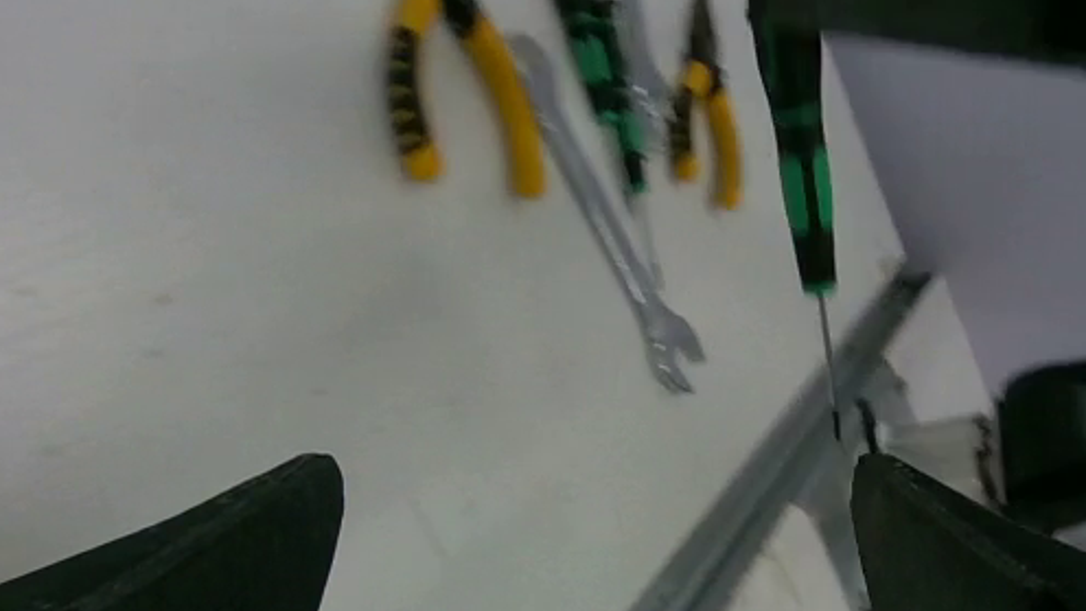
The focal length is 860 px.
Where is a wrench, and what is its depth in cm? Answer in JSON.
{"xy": [668, 333], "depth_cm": 42.4}
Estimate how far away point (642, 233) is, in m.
0.427
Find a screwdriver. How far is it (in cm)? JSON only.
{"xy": [789, 55], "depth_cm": 20.8}
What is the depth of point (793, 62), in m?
0.210
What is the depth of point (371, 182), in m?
0.300
